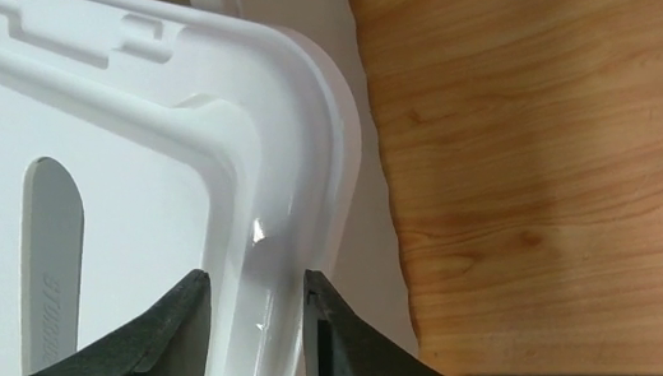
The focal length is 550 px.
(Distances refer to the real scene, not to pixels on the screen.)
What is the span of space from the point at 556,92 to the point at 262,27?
0.531ft

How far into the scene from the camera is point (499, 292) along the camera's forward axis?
0.29m

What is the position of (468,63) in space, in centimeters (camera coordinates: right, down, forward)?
(6.6, -6.0, 27.6)

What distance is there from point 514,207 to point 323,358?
21.4 cm

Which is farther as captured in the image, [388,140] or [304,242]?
[388,140]

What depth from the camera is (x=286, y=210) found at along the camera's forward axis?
0.15m

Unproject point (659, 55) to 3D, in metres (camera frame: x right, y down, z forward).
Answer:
(0.133, -0.054, 0.239)

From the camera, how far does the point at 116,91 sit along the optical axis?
0.17m

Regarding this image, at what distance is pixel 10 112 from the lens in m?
0.20

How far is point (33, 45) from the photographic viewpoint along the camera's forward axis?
188mm

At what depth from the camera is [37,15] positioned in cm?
18.9

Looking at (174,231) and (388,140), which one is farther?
(388,140)

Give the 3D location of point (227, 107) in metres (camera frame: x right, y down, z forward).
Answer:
(-0.029, -0.022, 0.151)

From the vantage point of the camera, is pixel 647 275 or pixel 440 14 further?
pixel 440 14

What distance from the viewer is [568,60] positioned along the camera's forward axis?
0.838 feet

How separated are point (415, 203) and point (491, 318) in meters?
0.07

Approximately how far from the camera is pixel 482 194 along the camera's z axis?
28.4 centimetres

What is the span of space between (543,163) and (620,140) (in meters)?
0.03

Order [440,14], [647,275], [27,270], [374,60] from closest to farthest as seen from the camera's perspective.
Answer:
[27,270]
[647,275]
[440,14]
[374,60]

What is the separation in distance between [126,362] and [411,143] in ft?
0.78

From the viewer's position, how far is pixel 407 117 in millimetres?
297

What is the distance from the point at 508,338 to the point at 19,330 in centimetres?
23.8

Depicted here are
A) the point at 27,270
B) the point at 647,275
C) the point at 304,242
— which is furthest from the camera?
the point at 647,275
